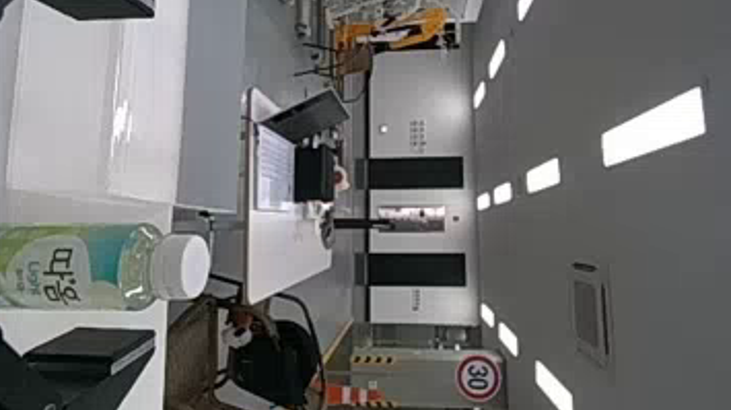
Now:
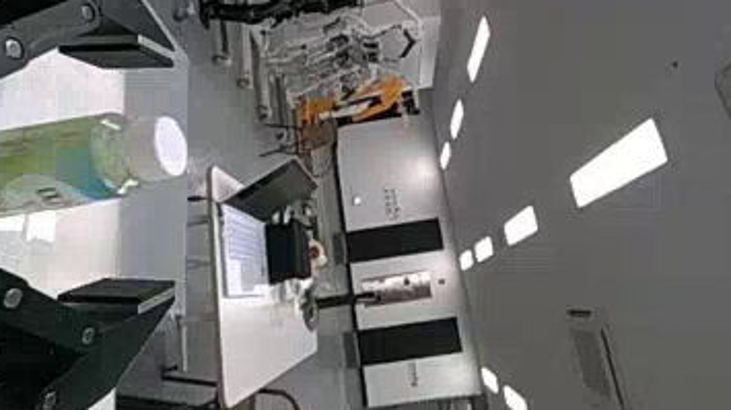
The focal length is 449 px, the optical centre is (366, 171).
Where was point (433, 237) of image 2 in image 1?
[454, 175]
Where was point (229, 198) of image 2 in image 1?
[265, 120]
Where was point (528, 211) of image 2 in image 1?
[552, 162]
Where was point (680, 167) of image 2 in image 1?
[716, 142]
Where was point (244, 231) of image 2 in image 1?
[275, 151]
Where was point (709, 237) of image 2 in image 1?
[728, 214]
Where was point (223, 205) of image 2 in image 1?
[259, 125]
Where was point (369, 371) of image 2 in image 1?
[375, 291]
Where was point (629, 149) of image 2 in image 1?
[668, 114]
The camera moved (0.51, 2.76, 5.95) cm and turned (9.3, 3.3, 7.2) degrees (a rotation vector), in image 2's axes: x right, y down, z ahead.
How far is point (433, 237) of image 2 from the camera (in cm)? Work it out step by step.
In image 1: (454, 175)
Lens distortion: small
Without the rotation = (454, 175) rotated by (-9.3, -3.3, -7.2) degrees = (433, 239)
Shift in y = 239 - 237 = 2 px, too small to triangulate
Estimated depth: about 695.8 cm
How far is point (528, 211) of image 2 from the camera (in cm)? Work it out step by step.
In image 1: (552, 162)
Lens distortion: small
Without the rotation = (552, 162) rotated by (-9.3, -3.3, -7.2) degrees = (525, 213)
Shift in x = 525 - 528 = -3 px, too small to triangulate
Estimated depth: about 457.0 cm
